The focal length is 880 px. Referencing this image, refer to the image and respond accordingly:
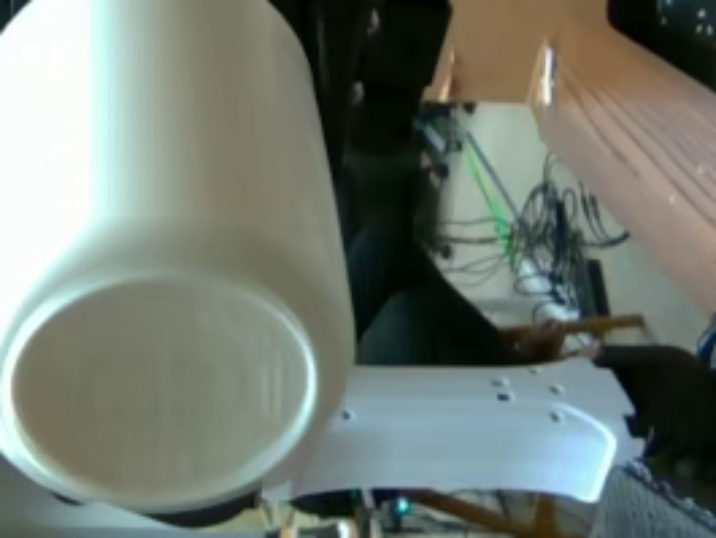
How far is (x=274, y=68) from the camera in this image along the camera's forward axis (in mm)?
154

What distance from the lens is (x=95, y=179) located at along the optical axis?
11.6 cm

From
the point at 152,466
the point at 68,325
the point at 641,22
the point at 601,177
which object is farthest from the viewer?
the point at 601,177

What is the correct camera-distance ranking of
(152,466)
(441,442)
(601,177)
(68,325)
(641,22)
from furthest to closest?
1. (601,177)
2. (641,22)
3. (441,442)
4. (152,466)
5. (68,325)

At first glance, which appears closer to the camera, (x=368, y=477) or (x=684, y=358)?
(x=368, y=477)

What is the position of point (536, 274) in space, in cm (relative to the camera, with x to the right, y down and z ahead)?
(55.2, 0.9, 299.1)

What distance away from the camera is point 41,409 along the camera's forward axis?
118 mm

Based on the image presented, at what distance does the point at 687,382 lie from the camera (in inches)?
20.46

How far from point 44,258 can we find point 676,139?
736 millimetres

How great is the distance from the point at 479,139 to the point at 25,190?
3.15 metres

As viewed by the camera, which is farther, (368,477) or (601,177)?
(601,177)

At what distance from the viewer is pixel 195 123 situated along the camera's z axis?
12.8 cm

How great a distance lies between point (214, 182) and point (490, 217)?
3086 millimetres

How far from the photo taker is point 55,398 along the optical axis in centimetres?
11.8

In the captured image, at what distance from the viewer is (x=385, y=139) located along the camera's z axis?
10.93 inches

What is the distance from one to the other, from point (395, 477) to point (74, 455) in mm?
375

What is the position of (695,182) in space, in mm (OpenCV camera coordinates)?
(259, -71, 747)

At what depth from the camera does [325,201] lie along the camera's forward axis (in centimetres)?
14.1

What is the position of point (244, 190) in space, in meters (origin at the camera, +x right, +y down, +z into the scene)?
(-0.016, -0.011, 0.121)

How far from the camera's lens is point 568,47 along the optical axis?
955 millimetres

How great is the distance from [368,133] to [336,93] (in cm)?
7.8

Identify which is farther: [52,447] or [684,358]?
[684,358]
